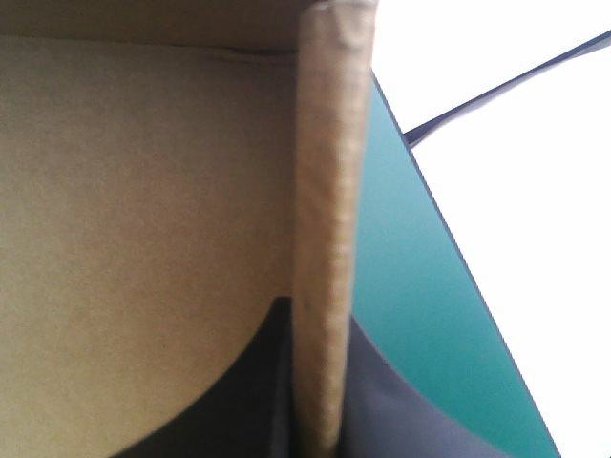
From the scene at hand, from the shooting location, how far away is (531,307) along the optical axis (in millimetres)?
289

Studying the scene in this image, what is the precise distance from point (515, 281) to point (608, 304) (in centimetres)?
6.3

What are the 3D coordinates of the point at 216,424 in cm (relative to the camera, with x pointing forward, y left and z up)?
(6.7, 1.2, -3.0)

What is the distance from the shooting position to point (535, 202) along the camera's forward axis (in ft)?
0.94

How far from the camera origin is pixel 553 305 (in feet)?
0.96

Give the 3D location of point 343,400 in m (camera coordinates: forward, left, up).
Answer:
(0.075, -0.006, -0.031)

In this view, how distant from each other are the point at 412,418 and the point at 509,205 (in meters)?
0.24

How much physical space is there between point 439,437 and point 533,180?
0.832 feet

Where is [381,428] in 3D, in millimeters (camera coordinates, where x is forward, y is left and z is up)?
(66, -11, -31)

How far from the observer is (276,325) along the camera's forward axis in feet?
0.33

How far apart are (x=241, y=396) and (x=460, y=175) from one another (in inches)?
9.05

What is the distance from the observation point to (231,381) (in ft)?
0.26

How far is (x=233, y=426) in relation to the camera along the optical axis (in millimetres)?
66

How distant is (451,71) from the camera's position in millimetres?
268

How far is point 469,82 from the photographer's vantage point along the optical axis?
0.887 feet

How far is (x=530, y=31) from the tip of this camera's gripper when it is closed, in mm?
238

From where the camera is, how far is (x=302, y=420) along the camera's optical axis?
8.4 centimetres

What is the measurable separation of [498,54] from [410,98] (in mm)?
59
